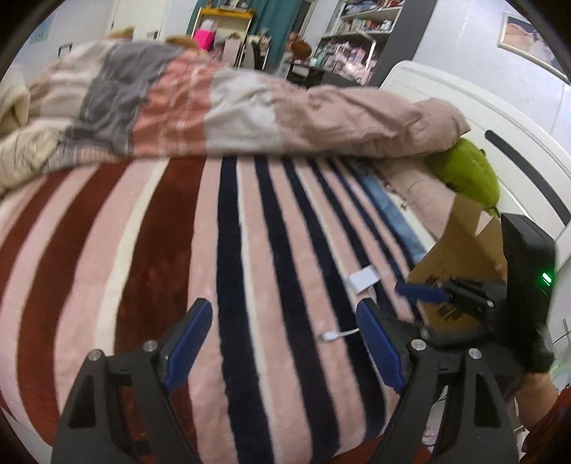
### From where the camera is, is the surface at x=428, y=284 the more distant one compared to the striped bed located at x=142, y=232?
Yes.

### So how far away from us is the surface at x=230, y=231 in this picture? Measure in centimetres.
28.7

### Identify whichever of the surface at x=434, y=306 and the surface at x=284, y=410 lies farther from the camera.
surface at x=434, y=306

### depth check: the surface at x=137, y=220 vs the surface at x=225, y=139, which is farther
surface at x=225, y=139

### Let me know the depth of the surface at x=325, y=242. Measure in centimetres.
33.4

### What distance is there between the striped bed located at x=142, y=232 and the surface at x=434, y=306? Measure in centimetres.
43.7

